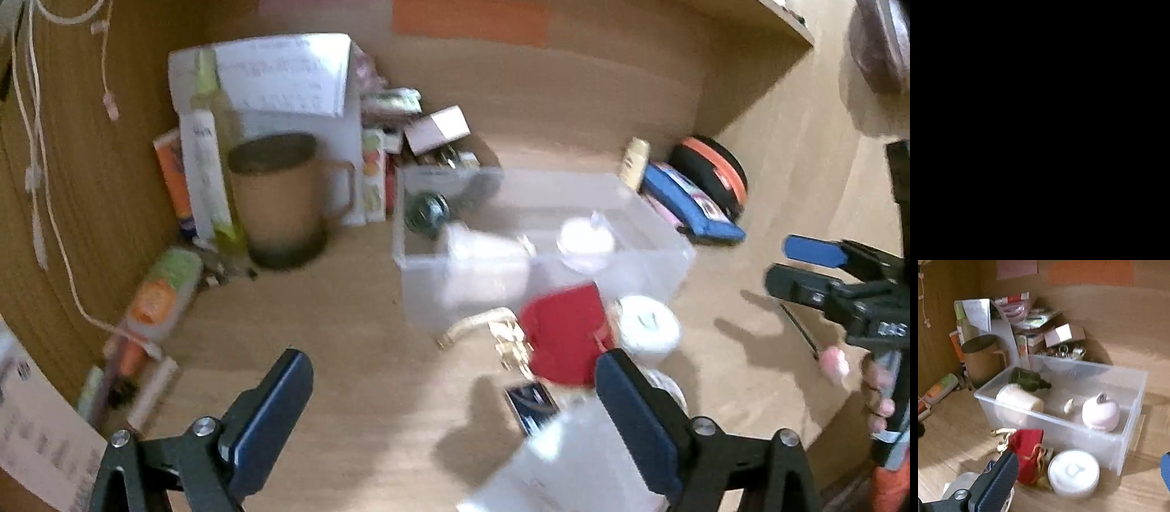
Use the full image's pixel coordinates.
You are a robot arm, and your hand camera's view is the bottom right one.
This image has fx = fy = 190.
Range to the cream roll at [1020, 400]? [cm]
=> 30.9 centimetres
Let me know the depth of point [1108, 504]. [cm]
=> 19.5 centimetres
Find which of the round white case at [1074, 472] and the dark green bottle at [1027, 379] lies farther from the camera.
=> the dark green bottle
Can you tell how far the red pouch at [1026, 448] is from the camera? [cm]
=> 25.5 centimetres
